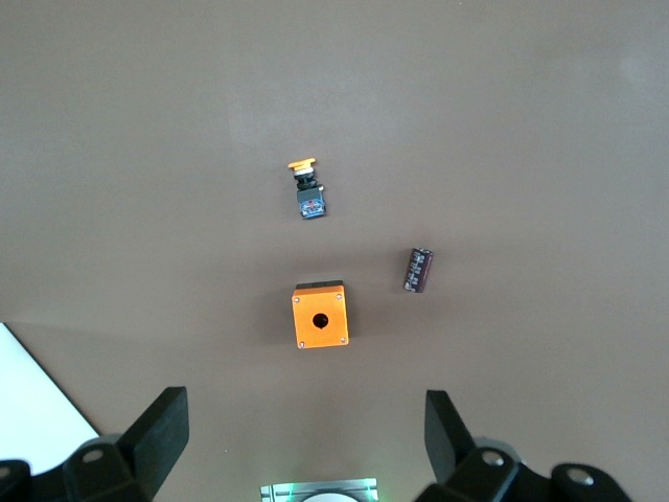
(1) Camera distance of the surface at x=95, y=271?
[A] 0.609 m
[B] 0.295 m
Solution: [A] 0.609 m
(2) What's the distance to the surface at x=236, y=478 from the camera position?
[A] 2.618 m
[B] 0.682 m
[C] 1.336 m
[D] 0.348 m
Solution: [B] 0.682 m
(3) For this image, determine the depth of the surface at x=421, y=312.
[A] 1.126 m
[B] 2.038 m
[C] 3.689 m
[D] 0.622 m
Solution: [D] 0.622 m
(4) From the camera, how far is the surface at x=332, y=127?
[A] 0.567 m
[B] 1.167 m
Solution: [A] 0.567 m
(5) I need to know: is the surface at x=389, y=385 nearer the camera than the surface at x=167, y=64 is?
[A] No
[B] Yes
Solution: [A] No
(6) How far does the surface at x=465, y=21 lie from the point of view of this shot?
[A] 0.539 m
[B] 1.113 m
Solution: [A] 0.539 m
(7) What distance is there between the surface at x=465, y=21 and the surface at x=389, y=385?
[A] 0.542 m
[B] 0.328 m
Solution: [A] 0.542 m
